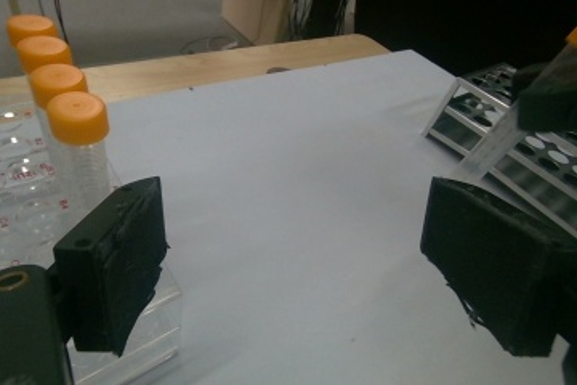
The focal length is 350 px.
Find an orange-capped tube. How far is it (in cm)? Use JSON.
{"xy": [24, 26], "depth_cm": 16.1}
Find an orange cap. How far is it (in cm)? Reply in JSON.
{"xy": [77, 109], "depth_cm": 12.8}
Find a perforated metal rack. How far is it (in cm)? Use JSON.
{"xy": [547, 169], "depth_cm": 31.4}
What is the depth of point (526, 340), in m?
0.07
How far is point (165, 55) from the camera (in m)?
1.77
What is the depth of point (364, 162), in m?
0.34
